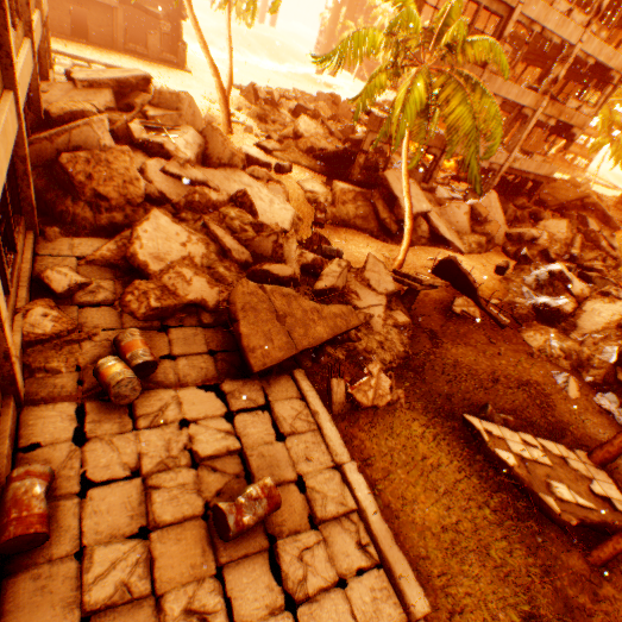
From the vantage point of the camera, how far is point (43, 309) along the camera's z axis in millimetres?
7718

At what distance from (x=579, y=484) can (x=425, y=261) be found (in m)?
9.98

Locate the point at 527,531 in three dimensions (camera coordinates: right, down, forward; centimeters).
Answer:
(471, 479, 808)

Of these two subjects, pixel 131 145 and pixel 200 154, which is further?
pixel 200 154

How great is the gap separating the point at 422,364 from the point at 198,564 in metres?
8.69

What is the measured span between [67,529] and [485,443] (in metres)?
8.72

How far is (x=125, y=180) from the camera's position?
10625mm

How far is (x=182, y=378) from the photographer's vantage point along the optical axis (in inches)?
316

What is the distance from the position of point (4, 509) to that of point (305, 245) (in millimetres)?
11955

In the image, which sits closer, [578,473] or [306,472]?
[306,472]

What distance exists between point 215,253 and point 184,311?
196cm

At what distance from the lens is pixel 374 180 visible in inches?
733

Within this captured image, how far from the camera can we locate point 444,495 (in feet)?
25.1

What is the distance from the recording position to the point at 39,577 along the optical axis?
483cm

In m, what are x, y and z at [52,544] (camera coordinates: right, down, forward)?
(-3.43, 3.10, 5.11)

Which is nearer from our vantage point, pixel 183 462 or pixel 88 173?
pixel 183 462

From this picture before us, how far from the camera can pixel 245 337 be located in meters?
8.13

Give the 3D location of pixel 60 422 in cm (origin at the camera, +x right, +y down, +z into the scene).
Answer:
(-415, 186, 639)

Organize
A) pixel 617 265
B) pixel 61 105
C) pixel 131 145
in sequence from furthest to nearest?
pixel 617 265 > pixel 131 145 > pixel 61 105

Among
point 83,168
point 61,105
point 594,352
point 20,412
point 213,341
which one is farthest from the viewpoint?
point 594,352

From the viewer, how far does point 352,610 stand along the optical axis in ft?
18.1

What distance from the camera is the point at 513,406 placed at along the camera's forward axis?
11.6 m

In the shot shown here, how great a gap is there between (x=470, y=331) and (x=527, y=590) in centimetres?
842
